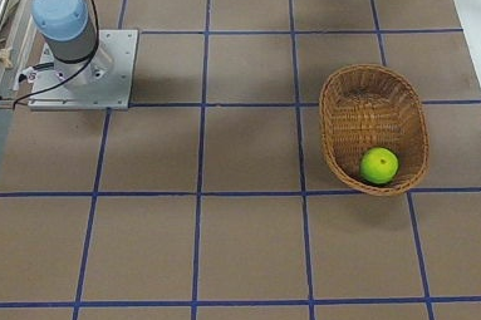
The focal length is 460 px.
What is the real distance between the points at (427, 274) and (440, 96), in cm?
45.9
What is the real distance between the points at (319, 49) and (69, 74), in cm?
65.6
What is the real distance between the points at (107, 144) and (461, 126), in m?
0.872
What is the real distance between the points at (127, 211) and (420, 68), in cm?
82.9
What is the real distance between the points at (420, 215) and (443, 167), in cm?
13.9
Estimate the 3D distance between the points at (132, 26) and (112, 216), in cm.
55.1
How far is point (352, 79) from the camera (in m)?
1.169
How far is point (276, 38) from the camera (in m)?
1.293
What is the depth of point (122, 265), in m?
0.984
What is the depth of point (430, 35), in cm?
129.2
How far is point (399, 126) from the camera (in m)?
1.122
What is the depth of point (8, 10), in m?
2.278
